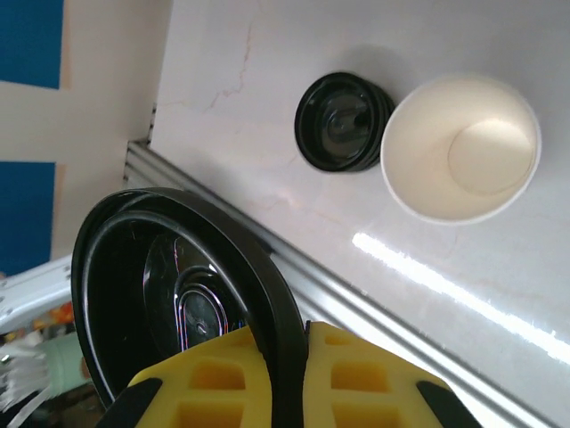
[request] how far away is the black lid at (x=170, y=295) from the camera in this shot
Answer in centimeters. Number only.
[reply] 11.3
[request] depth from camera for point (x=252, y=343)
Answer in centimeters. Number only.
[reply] 7.8
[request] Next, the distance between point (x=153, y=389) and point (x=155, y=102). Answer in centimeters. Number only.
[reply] 69.2
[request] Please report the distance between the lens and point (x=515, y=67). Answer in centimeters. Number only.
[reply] 27.0
